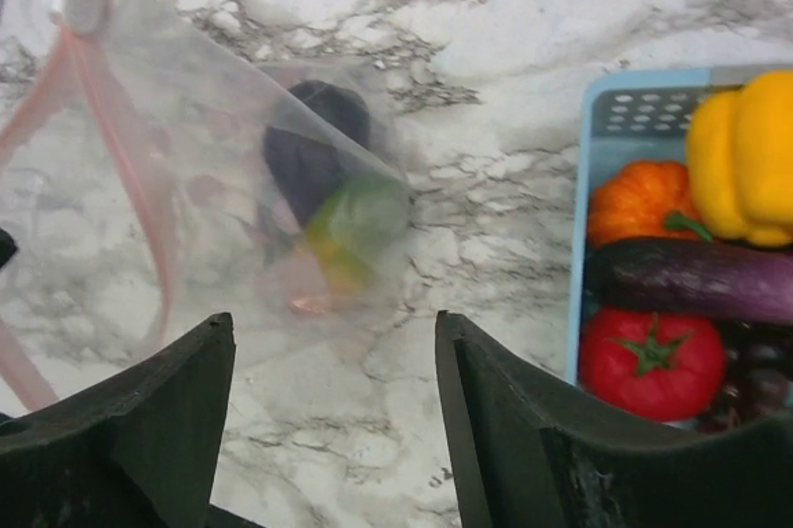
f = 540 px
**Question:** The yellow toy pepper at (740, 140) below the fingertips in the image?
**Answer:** no

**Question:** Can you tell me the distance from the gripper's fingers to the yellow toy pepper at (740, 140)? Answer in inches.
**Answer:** 10.0 inches

